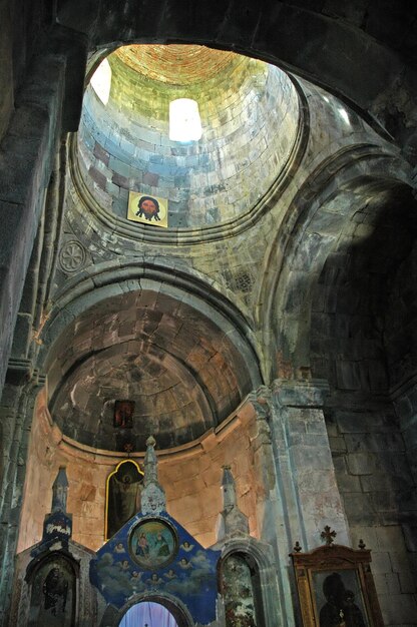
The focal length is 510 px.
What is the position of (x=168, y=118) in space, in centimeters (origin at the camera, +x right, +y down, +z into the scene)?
(-101, -496, 1286)

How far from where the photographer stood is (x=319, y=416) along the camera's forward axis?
8.95 meters

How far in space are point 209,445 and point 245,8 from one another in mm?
8457

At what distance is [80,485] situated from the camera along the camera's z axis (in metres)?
10.8

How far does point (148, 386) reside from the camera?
40.8ft

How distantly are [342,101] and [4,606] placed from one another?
744cm

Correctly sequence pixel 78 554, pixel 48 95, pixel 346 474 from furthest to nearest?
pixel 346 474 → pixel 78 554 → pixel 48 95

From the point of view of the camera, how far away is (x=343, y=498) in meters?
9.07

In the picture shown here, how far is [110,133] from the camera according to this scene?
11352 millimetres

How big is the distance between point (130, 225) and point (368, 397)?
587cm

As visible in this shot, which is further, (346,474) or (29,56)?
(346,474)

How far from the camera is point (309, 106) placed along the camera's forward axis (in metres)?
8.59

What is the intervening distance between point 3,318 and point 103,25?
3092mm

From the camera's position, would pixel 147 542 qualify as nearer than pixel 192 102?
Yes

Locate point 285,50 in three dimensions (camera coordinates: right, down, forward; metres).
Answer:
(0.80, -2.76, 5.30)

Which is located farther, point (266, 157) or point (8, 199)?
point (266, 157)

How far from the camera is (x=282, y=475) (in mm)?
8406

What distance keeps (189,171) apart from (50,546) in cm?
840

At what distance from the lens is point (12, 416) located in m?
7.45

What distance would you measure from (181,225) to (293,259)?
2.71 m

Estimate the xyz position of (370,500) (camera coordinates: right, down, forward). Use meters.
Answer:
(2.93, 3.38, 9.13)

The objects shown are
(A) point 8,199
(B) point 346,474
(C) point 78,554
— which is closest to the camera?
(A) point 8,199

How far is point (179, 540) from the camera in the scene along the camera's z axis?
7531 millimetres
